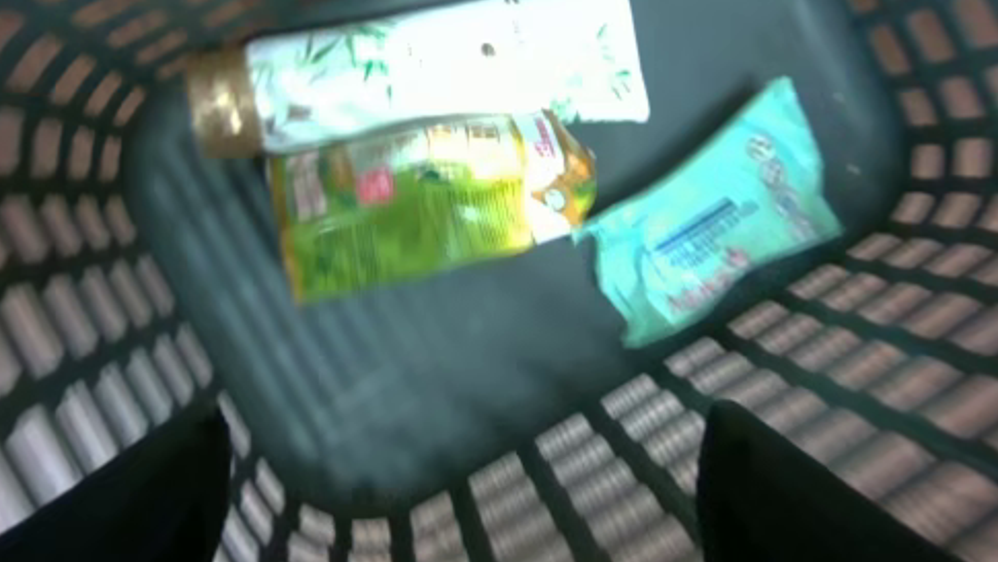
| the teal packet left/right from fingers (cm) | right: 14 |
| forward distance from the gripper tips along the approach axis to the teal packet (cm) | 22 |
